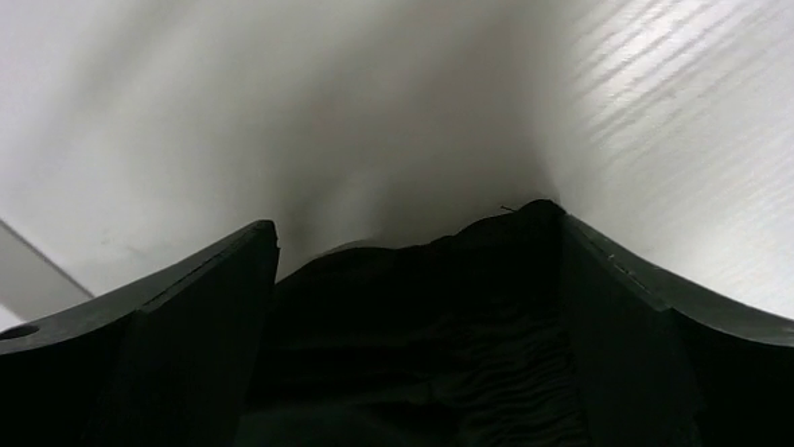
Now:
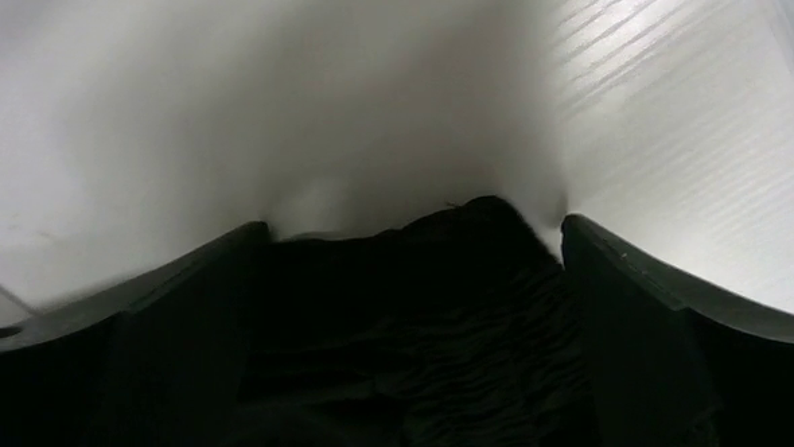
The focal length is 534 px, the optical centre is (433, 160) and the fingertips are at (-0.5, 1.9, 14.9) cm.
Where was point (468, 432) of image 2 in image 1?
[524, 443]
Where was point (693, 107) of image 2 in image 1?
[741, 119]
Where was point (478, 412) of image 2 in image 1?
[530, 422]
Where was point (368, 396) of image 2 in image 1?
[425, 402]
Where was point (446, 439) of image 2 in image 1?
out of view
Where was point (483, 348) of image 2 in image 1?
[535, 356]
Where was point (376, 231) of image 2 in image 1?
[432, 238]
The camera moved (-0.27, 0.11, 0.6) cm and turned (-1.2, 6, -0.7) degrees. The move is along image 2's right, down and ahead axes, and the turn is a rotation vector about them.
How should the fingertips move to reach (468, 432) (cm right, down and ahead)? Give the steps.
Same point in image 1: (524, 443)
Lens distortion: small
With the camera's turn undone = (524, 443) rotated by (1.2, -6, 0.7) degrees = (463, 426)
Parallax in y = 426 - 432 = -6 px, too small to triangulate
Depth: about 17.0 cm
Right of the camera = (x - centre x) * depth / focal length = (468 - 433) * 17.0 / 534 = 1.1 cm
Down from the camera = (y - centre y) * depth / focal length = (432 - 160) * 17.0 / 534 = 8.7 cm
From the fingertips = (right, down, depth) - fingertips = (1.1, 8.7, 17.0) - (-0.5, 1.9, 14.9) = (1.6, 6.8, 2.1) cm
Between the fingers? no
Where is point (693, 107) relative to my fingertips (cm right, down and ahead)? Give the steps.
Same point in image 1: (741, 119)
Lens distortion: small
With the camera's turn undone = (741, 119) rotated by (1.2, -6, 0.7) degrees = (671, 113)
Parallax in x = 671 - 693 = -22 px
Pixels from centre = 671 - 433 = 238 px
Depth = (focal length * move right - pixels from centre * move ahead) / parallax = (534 * (-0.27) - 238 * 0.6) / (-22) = (-144.18 - 142.8) / (-22) = -286.98 / (-22) = 13.0 cm
Right of the camera = (x - centre x) * depth / focal length = (693 - 433) * 13.0 / 534 = 6.3 cm
Down from the camera = (y - centre y) * depth / focal length = (107 - 160) * 13.0 / 534 = -1.3 cm
From the fingertips = (right, down, depth) - fingertips = (6.3, -1.3, 13.0) - (-0.5, 1.9, 14.9) = (6.8, -3.2, -1.9) cm
Between the fingers? no
